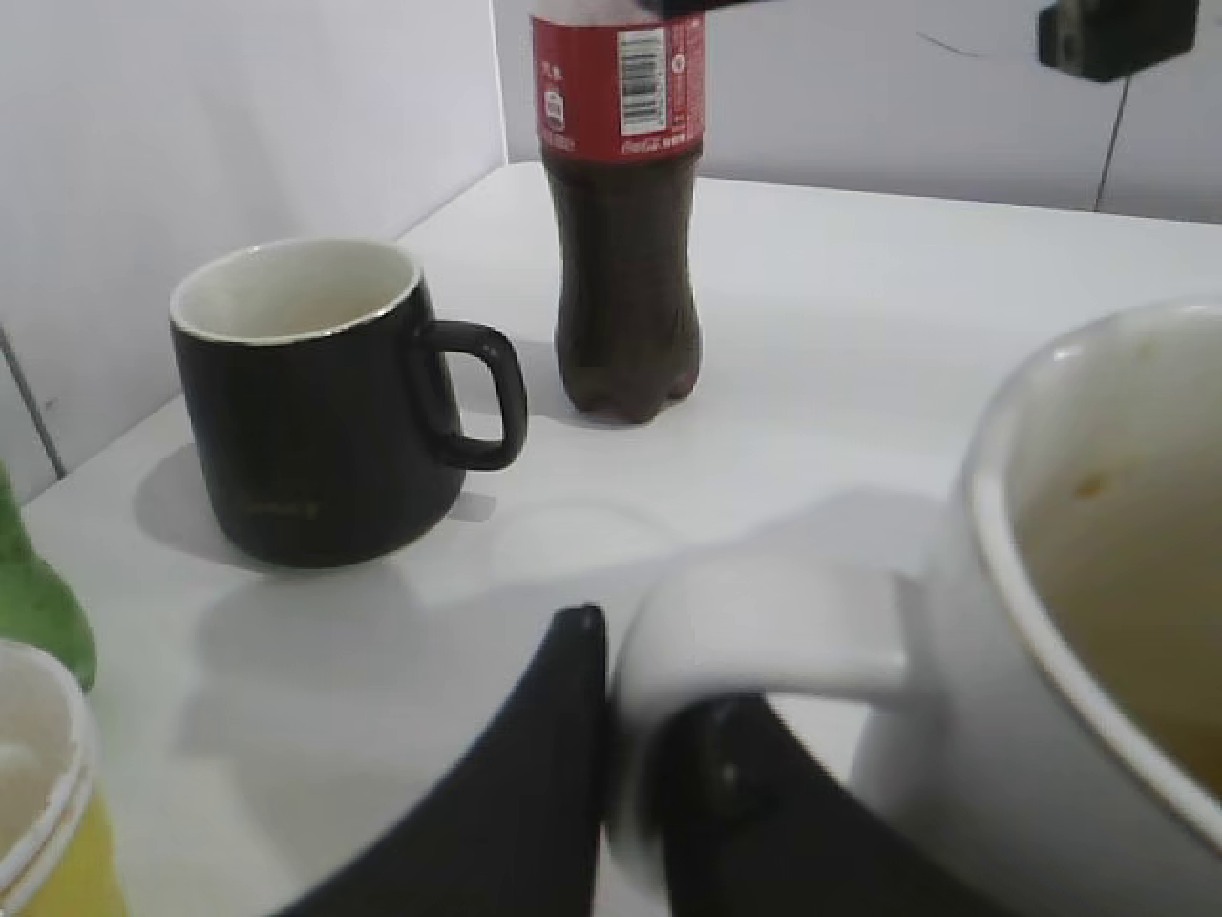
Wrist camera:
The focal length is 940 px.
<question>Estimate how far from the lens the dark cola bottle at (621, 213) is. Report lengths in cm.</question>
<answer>It's roughly 35 centimetres from the lens.</answer>
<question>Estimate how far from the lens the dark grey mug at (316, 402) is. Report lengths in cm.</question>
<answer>It's roughly 29 centimetres from the lens.</answer>
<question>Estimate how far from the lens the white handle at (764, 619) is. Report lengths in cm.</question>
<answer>It's roughly 9 centimetres from the lens.</answer>
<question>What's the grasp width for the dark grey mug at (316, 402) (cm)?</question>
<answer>Something like 11 centimetres.</answer>
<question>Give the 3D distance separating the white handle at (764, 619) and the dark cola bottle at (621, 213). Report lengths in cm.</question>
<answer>Around 27 centimetres.</answer>
